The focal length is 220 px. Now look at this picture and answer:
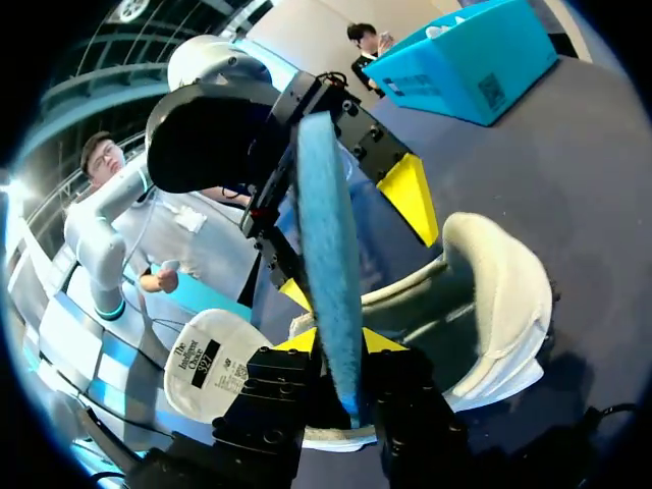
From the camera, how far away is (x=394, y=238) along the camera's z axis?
0.855ft

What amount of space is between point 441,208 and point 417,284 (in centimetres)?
15.5

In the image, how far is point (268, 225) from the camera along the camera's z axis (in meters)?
0.159

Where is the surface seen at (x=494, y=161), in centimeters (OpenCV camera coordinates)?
(17.6, -10.2, 18.3)

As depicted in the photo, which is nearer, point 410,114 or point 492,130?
point 492,130

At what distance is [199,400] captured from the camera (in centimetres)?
8.4

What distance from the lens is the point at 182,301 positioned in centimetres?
182.9

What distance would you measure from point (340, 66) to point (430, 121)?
1563mm

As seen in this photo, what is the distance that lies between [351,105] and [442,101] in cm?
29.0

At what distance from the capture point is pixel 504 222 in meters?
0.153

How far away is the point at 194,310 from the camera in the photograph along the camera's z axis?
190.9cm

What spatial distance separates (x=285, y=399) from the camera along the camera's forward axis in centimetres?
5.7

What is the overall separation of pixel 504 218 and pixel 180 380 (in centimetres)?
27.8

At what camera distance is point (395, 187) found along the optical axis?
8.4 cm

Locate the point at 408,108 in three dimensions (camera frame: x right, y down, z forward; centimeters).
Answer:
(16.6, -34.9, 42.5)

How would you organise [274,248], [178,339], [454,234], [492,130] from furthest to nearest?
[492,130] > [274,248] > [178,339] > [454,234]

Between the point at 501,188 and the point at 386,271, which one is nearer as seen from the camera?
the point at 501,188

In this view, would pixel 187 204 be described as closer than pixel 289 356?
No

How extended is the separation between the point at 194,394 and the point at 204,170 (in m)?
0.137

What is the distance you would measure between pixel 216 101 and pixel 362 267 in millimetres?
248

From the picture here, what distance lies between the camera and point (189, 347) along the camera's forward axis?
9.8 centimetres

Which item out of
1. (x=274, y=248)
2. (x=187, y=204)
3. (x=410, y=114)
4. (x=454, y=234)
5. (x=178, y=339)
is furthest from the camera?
(x=187, y=204)

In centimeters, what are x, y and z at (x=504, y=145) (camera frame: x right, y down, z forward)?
(19.7, -12.6, 17.7)
